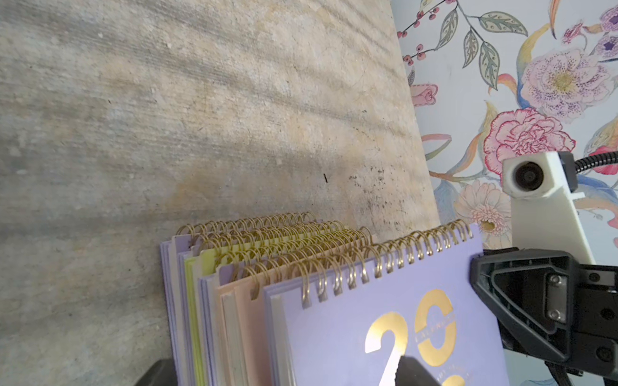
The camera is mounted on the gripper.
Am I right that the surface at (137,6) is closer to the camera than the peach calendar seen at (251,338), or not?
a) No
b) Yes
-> a
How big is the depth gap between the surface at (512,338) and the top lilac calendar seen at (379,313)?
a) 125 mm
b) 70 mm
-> b
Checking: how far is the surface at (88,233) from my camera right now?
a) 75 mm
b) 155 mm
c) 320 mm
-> b
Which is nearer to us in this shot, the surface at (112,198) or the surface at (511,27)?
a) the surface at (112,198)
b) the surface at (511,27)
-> a
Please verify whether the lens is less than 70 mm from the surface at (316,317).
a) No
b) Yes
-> a
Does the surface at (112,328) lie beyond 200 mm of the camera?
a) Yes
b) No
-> b
